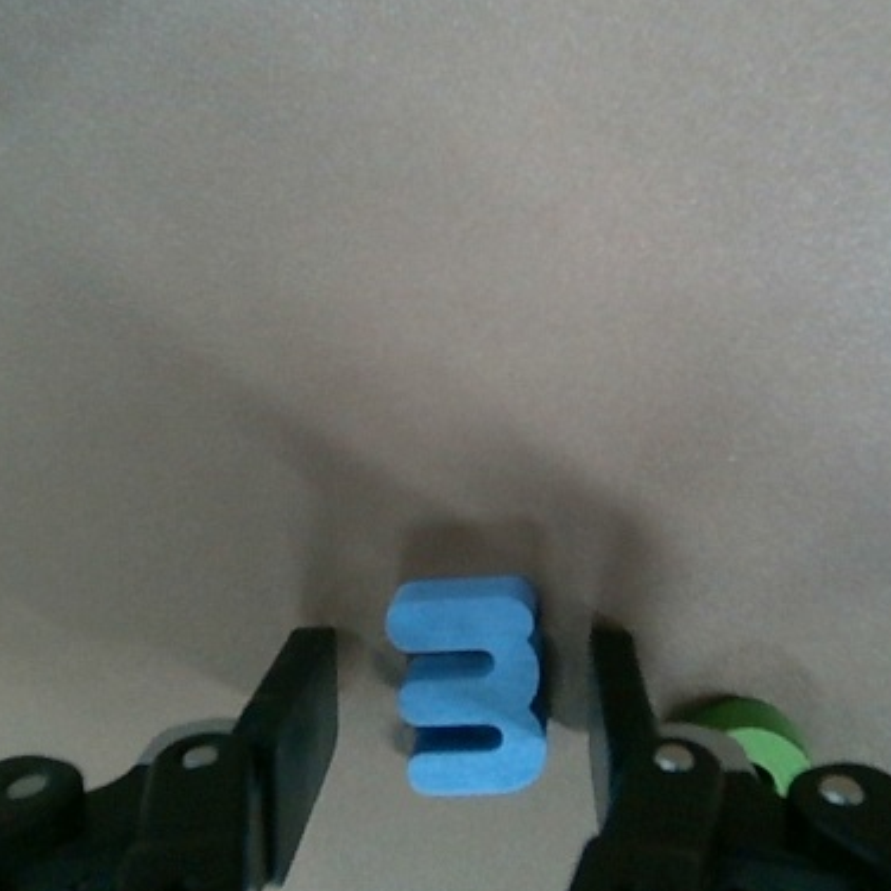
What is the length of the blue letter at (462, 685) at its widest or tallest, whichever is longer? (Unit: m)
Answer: It measures roughly 0.037 metres.
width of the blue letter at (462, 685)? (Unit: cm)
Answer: I'd estimate 2.4 centimetres.
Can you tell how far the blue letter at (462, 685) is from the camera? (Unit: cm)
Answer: 14.8 centimetres, roughly.
